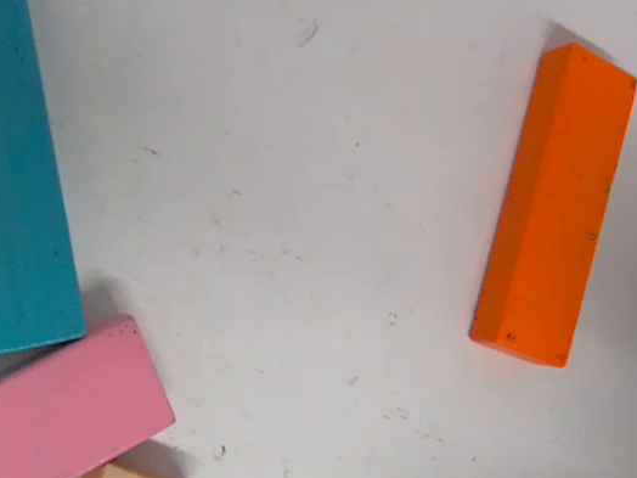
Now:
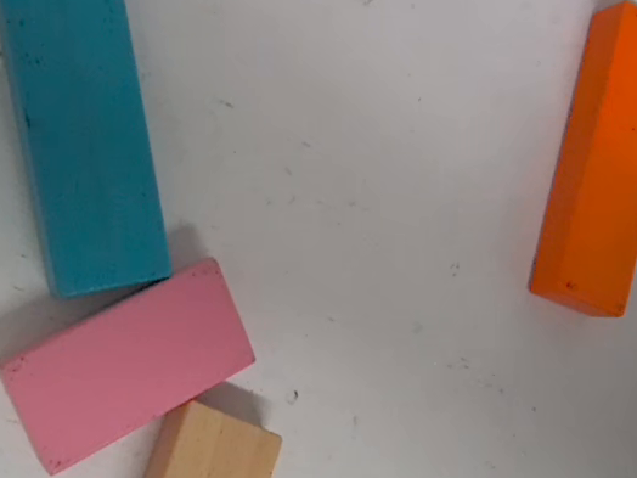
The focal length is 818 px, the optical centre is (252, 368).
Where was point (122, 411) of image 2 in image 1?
[34, 475]
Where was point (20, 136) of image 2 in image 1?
out of view
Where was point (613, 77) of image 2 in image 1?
[559, 120]
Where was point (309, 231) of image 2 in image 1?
[238, 282]
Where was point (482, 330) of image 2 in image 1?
[420, 380]
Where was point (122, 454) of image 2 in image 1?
out of view
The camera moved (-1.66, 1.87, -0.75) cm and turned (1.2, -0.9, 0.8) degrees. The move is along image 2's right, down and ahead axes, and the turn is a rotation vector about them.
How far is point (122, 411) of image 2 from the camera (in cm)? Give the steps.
Same point in image 1: (34, 475)
Lens distortion: small, but non-square pixels can throw off triangulation
Depth: about 20.0 cm
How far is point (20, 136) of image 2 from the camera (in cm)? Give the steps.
Same point in image 1: out of view, so can't triangulate
Depth: about 19.7 cm
